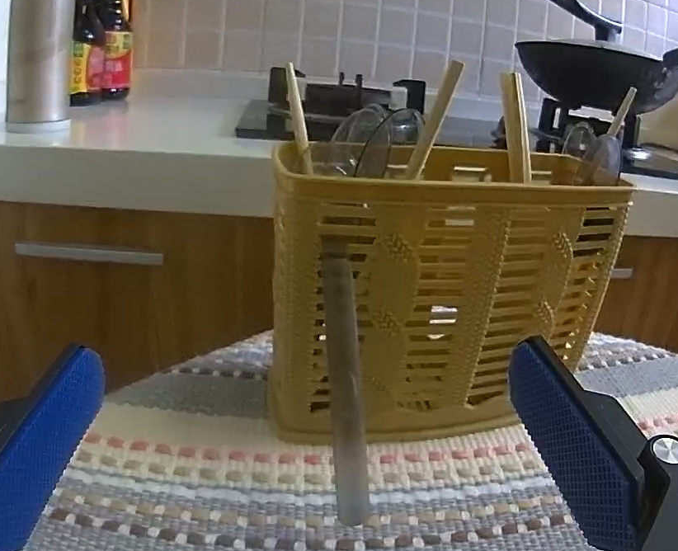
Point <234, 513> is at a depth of 21.3 centimetres.
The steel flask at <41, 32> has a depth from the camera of 38.1 centimetres.
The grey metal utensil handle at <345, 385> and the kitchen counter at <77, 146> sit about 31.1 centimetres from each other.
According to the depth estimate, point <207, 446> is 25.1 centimetres from the camera.
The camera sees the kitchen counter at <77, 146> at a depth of 36.5 centimetres.
